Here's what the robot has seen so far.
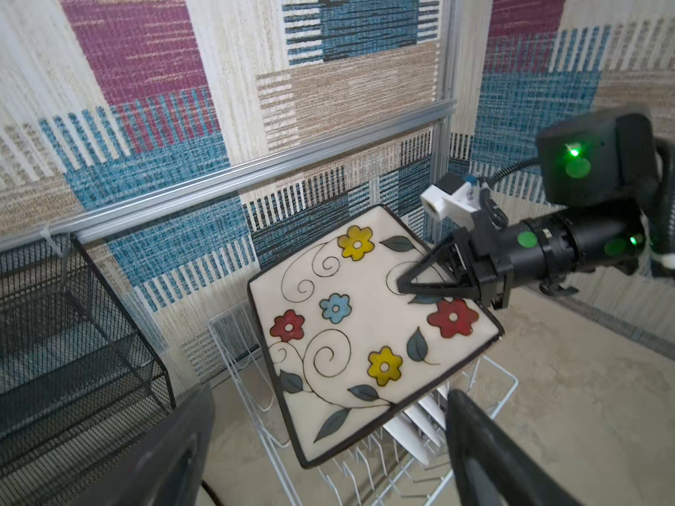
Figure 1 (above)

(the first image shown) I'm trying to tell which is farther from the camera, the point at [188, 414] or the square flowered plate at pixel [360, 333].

The square flowered plate at pixel [360, 333] sits farther back.

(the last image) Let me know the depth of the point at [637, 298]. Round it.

59 cm or so.

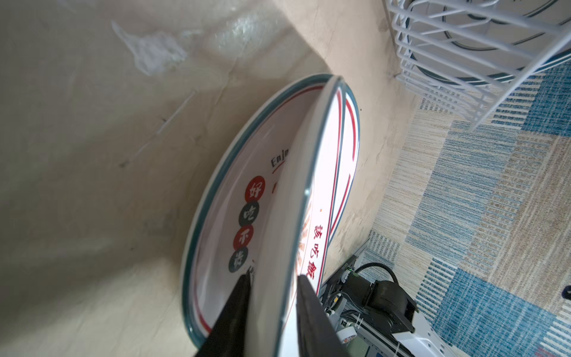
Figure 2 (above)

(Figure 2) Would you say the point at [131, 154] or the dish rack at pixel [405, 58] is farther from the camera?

My answer is the dish rack at pixel [405, 58].

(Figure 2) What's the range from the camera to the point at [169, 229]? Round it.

Roughly 10 cm.

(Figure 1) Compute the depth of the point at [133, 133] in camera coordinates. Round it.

Roughly 38 cm from the viewpoint.

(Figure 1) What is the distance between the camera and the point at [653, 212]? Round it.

The point at [653, 212] sits about 22 cm away.

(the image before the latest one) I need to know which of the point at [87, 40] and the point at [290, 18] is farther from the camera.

The point at [290, 18], I'd say.

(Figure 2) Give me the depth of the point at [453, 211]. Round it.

62 cm from the camera.

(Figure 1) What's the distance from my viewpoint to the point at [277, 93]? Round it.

Roughly 49 cm.

